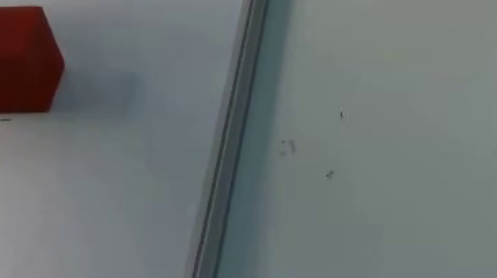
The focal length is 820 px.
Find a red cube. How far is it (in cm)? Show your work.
Pixel: (4, 58)
Edges: (2, 7), (6, 112)
Apparent size = sqrt((6 - 2)**2 + (112 - 7)**2) = 105 px
Physical size ~ 6.7 cm
Distance from the camera = focal length * physical size / apparent size = 820 * 6.7 / 105 = 52.3 cm
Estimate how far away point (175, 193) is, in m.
0.501
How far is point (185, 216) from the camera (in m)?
0.490
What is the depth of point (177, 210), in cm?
49.2
